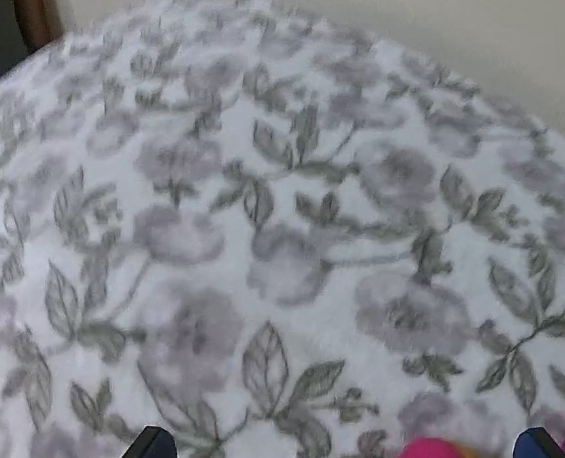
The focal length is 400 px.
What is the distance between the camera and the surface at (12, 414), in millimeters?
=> It's roughly 193 mm from the lens.
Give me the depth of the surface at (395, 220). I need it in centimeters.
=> The camera is 27.2 cm from the surface at (395, 220).
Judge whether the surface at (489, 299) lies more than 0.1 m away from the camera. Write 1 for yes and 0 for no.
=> 1
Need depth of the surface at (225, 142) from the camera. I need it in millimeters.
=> Roughly 319 mm from the viewpoint.
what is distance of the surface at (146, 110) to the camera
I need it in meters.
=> Roughly 0.352 m.
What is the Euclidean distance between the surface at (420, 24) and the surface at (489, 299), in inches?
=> They're about 13.1 in apart.
